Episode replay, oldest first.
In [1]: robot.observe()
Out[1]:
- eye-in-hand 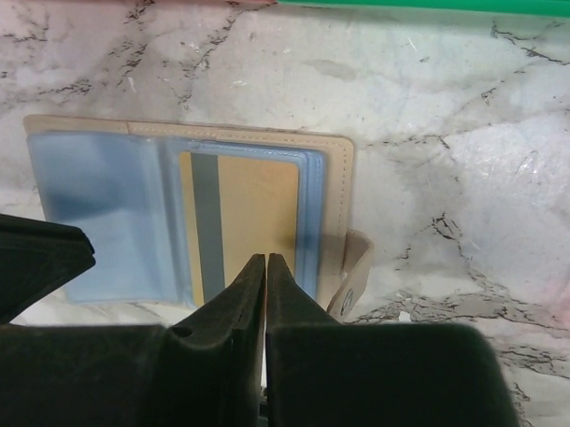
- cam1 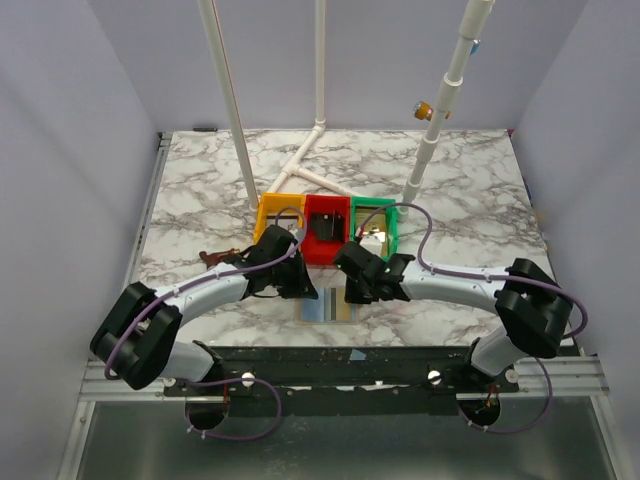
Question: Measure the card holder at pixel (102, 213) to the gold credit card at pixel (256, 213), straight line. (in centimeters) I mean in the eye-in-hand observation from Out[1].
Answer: 8.2

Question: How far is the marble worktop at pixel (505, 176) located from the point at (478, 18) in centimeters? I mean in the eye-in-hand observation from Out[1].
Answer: 5.7

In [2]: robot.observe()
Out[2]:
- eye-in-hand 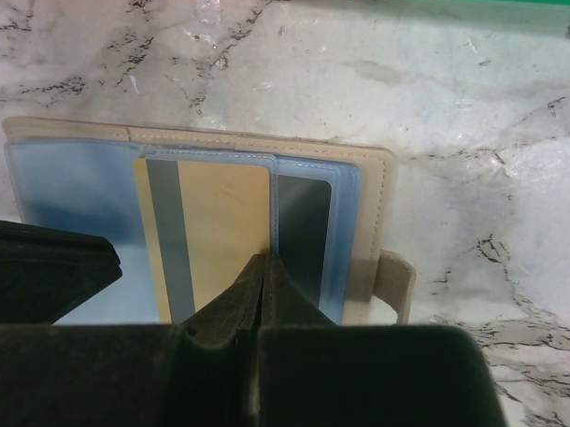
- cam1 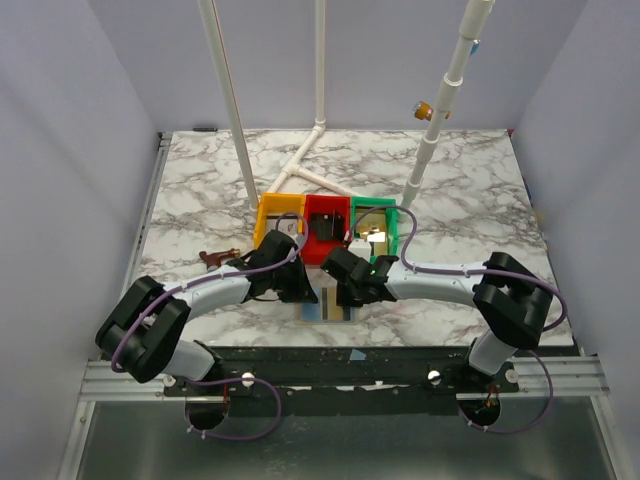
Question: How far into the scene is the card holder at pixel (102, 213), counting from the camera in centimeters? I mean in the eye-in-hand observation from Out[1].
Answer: 18.5

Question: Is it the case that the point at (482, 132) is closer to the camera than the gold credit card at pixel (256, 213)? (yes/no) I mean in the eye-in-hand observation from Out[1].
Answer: Yes.

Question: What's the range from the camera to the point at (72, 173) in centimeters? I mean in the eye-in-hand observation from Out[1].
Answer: 17.3

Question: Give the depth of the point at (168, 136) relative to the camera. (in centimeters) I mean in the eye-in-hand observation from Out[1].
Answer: 16.4

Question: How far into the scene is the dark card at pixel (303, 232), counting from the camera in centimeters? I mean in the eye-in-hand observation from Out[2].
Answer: 14.3

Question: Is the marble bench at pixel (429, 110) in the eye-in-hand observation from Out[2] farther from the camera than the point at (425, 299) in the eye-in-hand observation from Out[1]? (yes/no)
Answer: No.

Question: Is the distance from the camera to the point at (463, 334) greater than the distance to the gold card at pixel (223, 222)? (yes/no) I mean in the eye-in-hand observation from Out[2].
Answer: No.

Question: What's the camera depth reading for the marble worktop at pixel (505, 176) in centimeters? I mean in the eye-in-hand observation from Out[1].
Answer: 13.8

